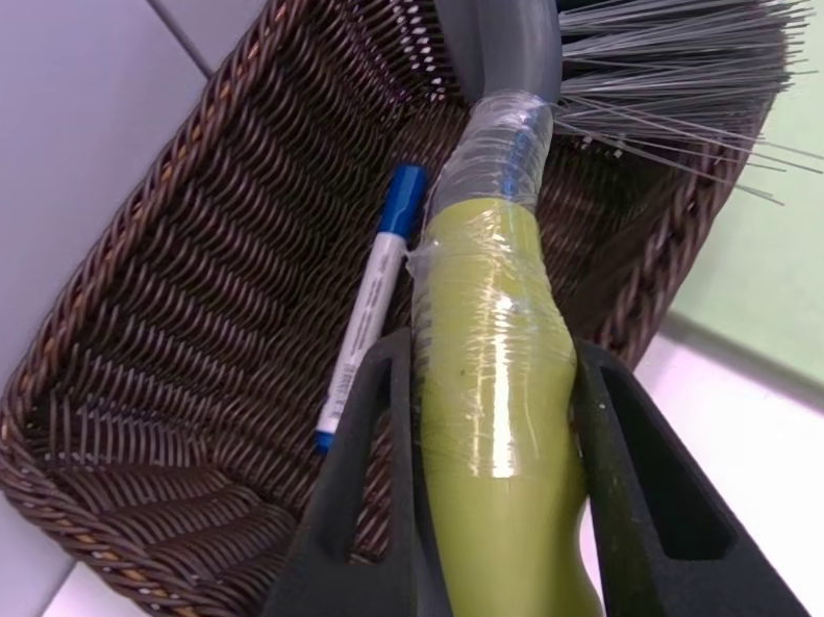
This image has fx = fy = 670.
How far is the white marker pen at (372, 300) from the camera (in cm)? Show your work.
Real span ≈ 14.6 cm
Edges: (326, 450), (414, 165)
Apparent span = sqrt((414 - 326)^2 + (450 - 165)^2) = 298 px
Depth = focal length * real span / apparent span = 670 * 14.6 / 298 = 32.8 cm
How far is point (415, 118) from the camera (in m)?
0.360
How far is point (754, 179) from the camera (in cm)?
33.1
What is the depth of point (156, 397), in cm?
30.4
